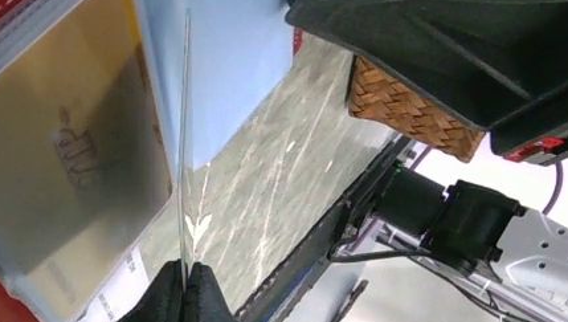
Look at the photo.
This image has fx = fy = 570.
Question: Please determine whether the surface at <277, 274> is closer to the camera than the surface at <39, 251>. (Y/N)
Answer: N

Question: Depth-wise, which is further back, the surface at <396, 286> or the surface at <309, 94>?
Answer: Probably the surface at <396, 286>.

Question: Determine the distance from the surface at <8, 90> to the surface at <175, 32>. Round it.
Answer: approx 5 cm

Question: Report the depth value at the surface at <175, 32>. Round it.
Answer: Looks like 14 cm.

